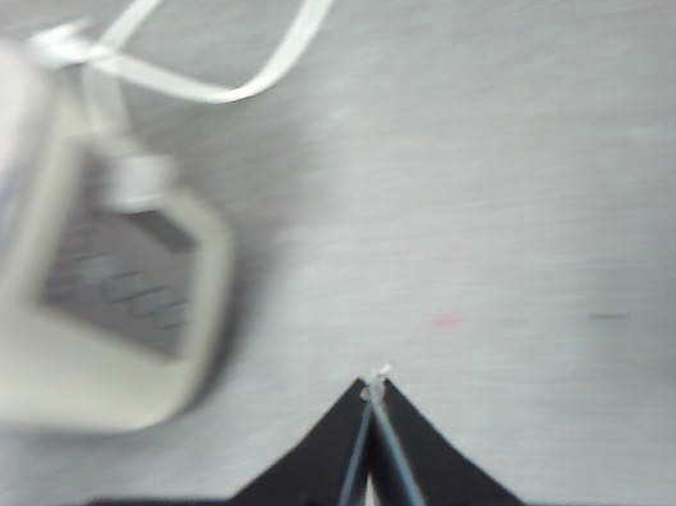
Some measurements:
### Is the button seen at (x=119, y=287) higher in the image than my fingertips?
yes

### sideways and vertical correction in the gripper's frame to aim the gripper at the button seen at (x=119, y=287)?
12.8cm left, 3.5cm down

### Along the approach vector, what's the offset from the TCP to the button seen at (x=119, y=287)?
16.1cm

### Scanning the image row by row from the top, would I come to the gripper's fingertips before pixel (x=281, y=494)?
yes

